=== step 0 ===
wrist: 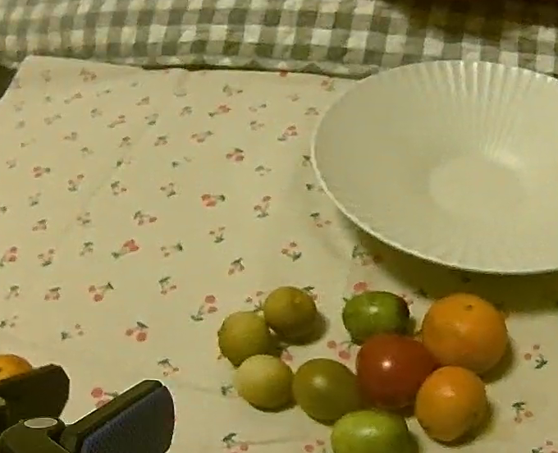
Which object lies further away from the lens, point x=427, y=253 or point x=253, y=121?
point x=253, y=121
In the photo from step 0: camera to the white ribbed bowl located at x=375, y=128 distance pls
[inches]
15.7 inches
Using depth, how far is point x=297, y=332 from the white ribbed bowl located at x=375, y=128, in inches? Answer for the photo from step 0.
6.3 inches
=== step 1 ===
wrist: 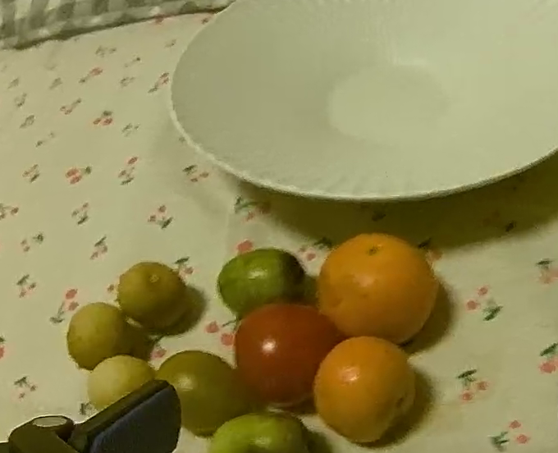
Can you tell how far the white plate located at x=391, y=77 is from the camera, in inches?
12.7 inches
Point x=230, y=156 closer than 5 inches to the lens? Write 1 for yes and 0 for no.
0
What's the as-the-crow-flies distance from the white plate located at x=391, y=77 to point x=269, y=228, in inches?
4.6 inches
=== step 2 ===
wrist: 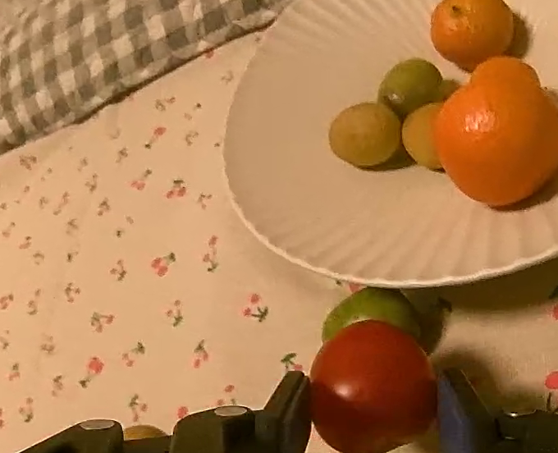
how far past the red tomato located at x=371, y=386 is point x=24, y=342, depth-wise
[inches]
8.5 inches
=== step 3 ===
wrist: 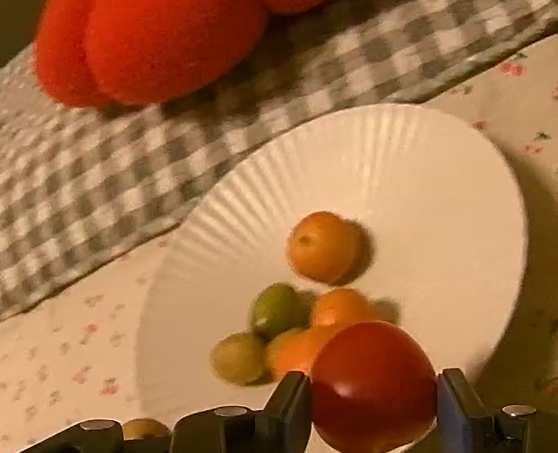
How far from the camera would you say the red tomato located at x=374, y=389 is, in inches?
5.1 inches
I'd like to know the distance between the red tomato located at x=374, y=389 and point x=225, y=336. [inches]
7.9 inches
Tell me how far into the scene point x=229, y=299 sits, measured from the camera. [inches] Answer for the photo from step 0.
13.4 inches
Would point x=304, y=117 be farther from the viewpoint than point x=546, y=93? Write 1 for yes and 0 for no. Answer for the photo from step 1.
1
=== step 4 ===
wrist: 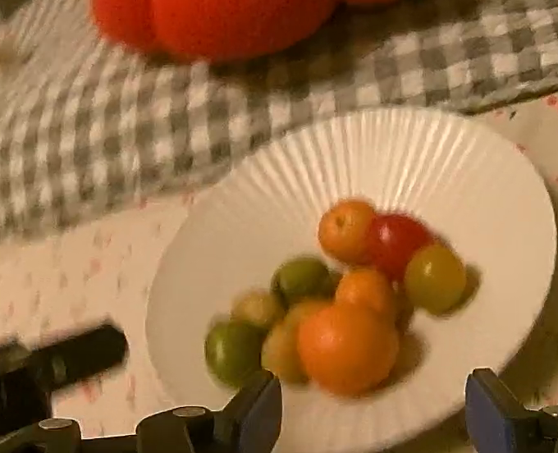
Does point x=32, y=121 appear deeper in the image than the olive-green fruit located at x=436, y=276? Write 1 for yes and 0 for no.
1
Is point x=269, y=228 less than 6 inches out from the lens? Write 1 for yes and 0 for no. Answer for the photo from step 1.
0
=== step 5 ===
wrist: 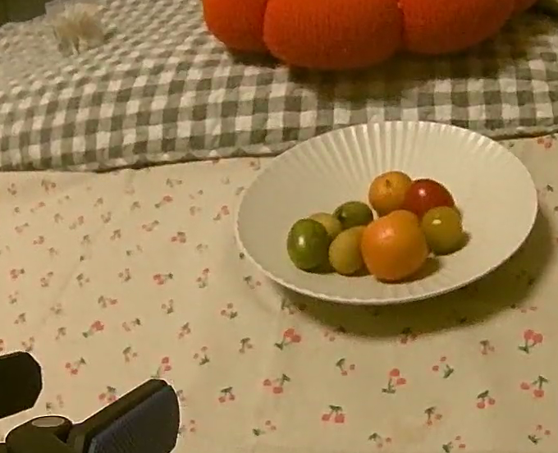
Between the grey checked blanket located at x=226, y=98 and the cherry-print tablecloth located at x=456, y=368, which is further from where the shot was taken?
the grey checked blanket
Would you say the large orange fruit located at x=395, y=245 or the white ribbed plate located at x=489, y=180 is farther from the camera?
the white ribbed plate
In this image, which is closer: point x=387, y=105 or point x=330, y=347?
point x=330, y=347
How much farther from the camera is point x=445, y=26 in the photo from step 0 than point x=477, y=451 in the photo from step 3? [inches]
14.9 inches
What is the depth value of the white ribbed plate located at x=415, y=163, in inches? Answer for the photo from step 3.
11.7 inches
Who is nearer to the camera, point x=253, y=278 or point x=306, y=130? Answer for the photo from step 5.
point x=253, y=278
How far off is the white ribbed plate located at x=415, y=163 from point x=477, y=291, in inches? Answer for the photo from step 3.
3.3 inches
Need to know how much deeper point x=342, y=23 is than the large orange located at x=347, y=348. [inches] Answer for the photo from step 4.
7.1 inches
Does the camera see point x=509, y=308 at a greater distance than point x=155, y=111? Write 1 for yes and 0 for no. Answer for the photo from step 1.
0
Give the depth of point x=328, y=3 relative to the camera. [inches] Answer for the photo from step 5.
20.1 inches
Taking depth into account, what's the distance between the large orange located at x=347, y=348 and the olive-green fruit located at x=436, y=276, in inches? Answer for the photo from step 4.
2.1 inches
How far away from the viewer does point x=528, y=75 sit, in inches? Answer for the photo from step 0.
16.1 inches
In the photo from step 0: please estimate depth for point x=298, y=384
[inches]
10.9 inches
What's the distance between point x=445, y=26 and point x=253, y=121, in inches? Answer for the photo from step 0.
6.9 inches
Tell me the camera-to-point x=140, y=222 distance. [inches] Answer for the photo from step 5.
21.0 inches
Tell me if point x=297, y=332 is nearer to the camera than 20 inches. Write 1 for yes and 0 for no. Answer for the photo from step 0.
1
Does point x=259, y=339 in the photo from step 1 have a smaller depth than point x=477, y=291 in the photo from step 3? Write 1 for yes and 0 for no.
1
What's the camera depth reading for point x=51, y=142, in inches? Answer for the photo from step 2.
18.2 inches
